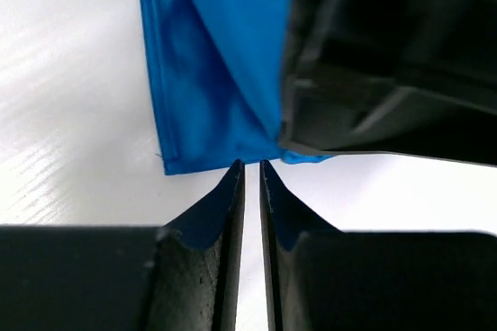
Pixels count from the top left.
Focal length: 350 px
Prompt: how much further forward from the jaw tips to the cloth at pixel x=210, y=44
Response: around 7.2 centimeters

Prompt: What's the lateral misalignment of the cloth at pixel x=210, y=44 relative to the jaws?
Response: left: 2.2 centimeters

